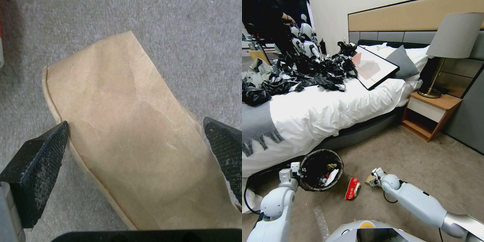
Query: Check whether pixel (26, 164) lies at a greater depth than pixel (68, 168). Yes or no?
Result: no
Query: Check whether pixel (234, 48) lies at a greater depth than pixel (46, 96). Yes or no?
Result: yes
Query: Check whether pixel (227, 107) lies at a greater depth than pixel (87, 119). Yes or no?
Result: yes
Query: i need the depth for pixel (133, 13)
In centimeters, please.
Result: about 17.8cm
